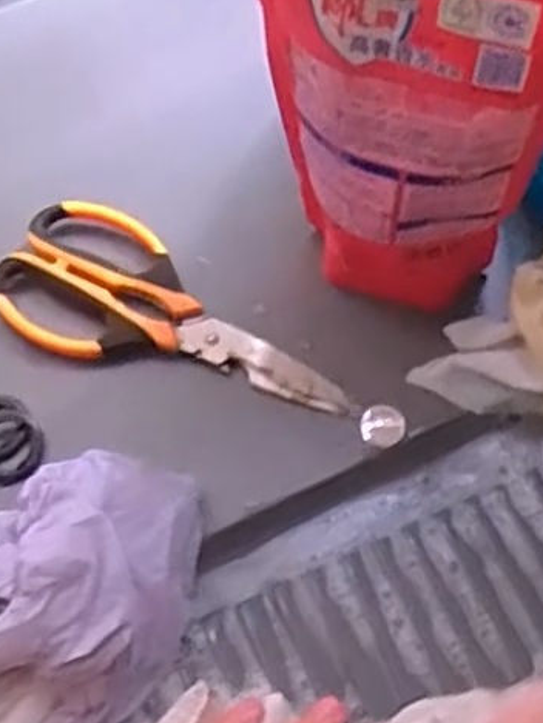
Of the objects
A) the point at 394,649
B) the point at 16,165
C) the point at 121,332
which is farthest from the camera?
the point at 16,165

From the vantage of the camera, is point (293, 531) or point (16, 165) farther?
point (16, 165)

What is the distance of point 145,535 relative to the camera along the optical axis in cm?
45.6

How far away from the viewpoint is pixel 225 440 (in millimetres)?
501

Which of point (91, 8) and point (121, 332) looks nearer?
point (121, 332)

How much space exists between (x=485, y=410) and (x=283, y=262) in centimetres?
13.8

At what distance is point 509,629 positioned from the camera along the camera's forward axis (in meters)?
0.467

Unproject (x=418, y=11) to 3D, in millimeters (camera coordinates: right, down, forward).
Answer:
(55, -130, 352)

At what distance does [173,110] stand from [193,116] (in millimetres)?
13

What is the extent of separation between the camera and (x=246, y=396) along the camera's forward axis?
50.6cm

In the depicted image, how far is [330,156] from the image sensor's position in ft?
1.452

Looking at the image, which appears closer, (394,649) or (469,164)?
(469,164)

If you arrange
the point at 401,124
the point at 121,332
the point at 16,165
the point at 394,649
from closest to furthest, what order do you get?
the point at 401,124 → the point at 394,649 → the point at 121,332 → the point at 16,165

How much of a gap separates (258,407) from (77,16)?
29.6 cm

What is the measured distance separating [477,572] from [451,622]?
0.092 feet

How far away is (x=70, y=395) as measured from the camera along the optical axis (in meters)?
0.521

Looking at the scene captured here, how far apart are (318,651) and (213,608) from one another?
0.177 feet

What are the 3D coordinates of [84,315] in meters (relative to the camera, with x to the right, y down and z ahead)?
(-0.100, -0.025, 0.525)

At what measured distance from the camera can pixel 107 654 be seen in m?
0.422

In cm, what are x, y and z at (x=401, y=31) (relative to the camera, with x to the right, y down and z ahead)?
(5.0, -12.6, 36.2)

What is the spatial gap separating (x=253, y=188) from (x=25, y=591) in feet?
0.881

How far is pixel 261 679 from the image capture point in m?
0.464

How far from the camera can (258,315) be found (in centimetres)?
53.6
